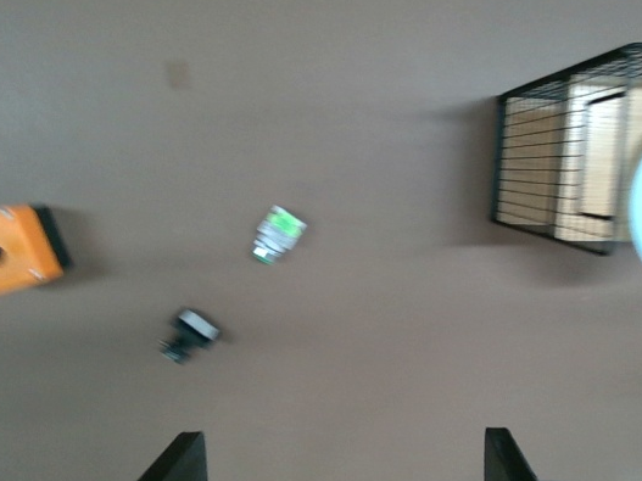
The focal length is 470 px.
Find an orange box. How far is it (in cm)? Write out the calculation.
Location: (26, 253)
Edges: (8, 206), (29, 285)
Size in the image = √((29 − 8)² + (285 − 206)²) = 82 px
Physical size ≈ 8.2 cm
Depth = focal length × physical size / size in the image = 470 × 8.2 / 82 = 47.0 cm
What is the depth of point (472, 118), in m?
0.58
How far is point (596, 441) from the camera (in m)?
0.70
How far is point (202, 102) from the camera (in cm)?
53.3
